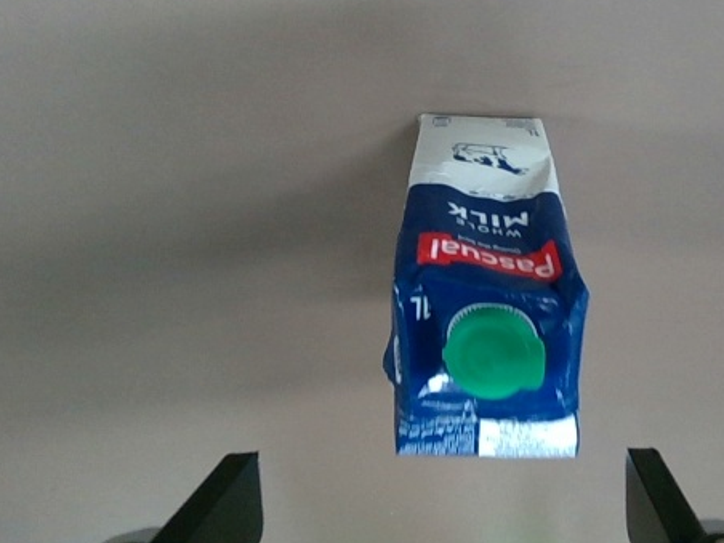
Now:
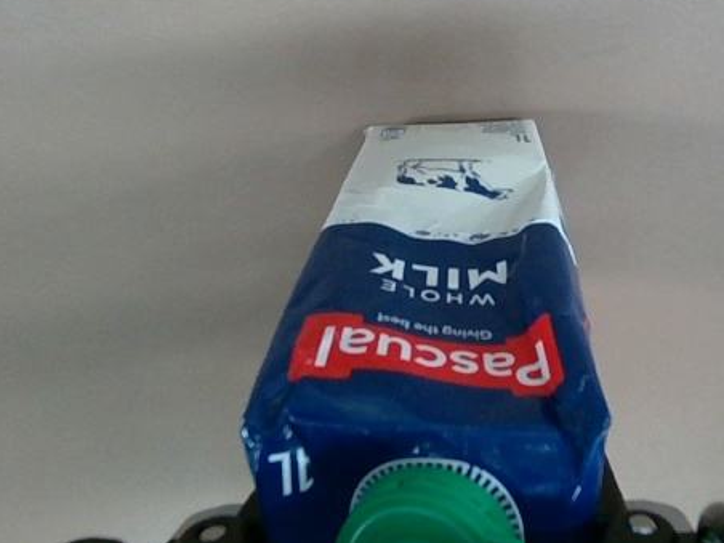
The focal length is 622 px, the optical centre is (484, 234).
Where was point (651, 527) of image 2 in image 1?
on the gripper
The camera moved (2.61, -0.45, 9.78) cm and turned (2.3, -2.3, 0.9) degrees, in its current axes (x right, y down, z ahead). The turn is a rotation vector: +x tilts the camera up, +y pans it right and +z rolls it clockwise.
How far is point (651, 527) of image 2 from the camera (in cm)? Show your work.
In image 1: it moves with the camera, so can't triangulate
Estimated depth ≈ 11.1 cm
